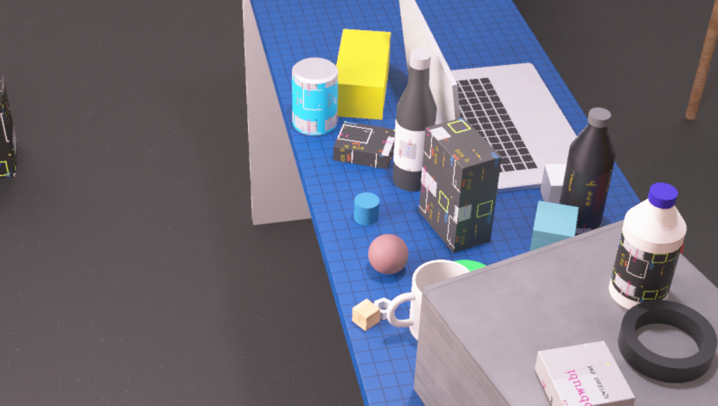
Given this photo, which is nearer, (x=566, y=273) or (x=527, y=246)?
(x=566, y=273)

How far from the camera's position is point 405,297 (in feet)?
4.804

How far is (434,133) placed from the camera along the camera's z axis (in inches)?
63.06

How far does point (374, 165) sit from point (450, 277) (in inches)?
13.04

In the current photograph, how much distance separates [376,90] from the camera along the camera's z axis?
1.860m

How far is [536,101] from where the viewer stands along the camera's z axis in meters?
1.928

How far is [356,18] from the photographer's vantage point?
215.3 centimetres

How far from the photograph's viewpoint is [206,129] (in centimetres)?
294.0

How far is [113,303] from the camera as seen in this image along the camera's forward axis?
2.440 meters

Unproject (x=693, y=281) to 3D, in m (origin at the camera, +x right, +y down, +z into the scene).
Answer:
(0.402, 0.094, 1.354)

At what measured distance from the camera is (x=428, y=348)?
1.359 m

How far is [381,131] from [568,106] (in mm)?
349

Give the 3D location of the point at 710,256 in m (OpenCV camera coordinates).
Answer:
(0.815, 0.124, 2.608)

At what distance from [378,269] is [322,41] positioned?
0.643 meters

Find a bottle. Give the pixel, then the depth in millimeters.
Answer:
(648, 249), 1251 millimeters

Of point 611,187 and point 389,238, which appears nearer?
point 389,238

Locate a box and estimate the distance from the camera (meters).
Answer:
[365, 145], 1.792 meters

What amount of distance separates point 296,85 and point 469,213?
0.383 m

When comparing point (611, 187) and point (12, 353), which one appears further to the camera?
point (12, 353)
